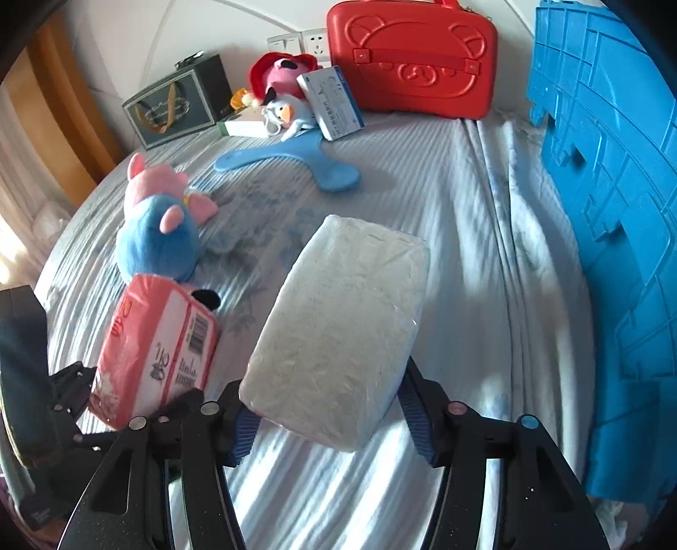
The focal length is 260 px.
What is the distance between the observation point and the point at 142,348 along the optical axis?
124 millimetres

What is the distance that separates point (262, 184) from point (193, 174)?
162 millimetres

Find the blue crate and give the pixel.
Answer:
[614, 211]

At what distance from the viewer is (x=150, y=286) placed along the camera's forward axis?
139 millimetres

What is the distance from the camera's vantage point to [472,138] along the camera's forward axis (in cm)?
31.4

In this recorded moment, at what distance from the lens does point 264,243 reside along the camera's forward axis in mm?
258

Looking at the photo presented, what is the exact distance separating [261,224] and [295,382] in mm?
226

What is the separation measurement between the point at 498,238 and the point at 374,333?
0.682 ft

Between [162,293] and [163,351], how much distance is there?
37mm

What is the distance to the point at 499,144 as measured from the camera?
0.30 m

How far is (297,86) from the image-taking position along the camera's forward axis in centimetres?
28.9

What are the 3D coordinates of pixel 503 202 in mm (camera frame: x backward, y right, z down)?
(-240, 194, -98)

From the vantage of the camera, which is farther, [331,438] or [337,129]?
[337,129]

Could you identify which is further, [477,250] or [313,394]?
[477,250]

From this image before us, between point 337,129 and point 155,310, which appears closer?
point 155,310

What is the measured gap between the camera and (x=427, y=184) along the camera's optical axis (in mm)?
272

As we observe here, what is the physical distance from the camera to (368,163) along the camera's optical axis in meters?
0.30

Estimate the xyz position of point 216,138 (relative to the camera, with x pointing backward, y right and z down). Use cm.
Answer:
(-42.3, -23.5, -30.1)
